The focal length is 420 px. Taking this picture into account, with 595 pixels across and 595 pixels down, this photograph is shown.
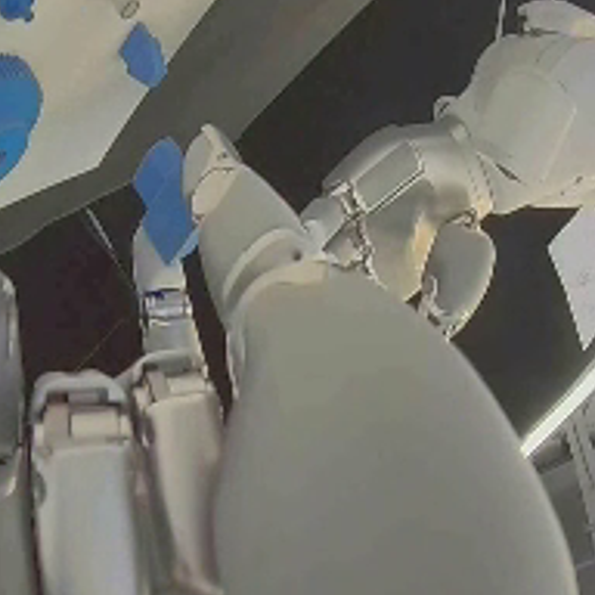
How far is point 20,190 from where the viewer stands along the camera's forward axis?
0.232m

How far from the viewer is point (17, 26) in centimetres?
12.7

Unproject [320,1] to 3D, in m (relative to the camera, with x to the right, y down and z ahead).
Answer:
(0.028, -0.256, 0.412)

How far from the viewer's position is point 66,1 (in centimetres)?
14.1

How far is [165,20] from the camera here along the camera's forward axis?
0.219 metres

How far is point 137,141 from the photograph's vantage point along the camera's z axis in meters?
0.351

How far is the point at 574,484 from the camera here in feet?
7.783

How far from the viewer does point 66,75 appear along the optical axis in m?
0.183

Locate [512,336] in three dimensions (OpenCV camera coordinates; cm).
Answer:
(60.8, 8.1, 109.5)

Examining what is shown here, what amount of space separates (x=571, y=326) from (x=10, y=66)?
1364 millimetres

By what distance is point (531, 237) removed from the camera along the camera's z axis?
1.057 m

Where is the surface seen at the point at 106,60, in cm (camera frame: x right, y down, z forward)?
(-10.4, -10.8, 20.4)

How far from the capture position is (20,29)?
0.425 ft
